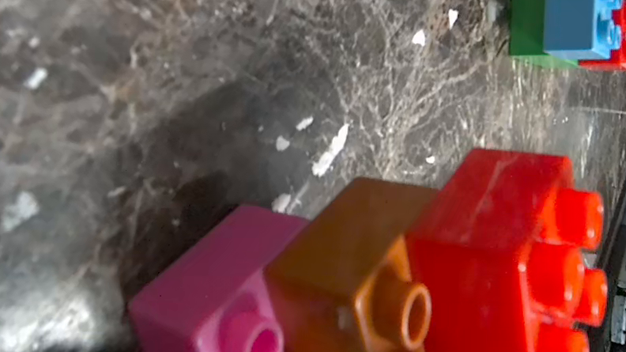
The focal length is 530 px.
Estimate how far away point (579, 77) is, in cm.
36.6
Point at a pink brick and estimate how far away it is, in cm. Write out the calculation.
Position in the image: (201, 313)
Opposite edges: (140, 342), (283, 345)
Span in the image = √((283 − 140)² + (345 − 342)²) = 143 px
Real span ≈ 2.5 cm
Depth = focal length × real span ÷ span in the image = 530 × 2.5 ÷ 143 = 9.3 cm
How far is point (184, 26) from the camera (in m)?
0.103
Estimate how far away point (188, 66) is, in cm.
10.4
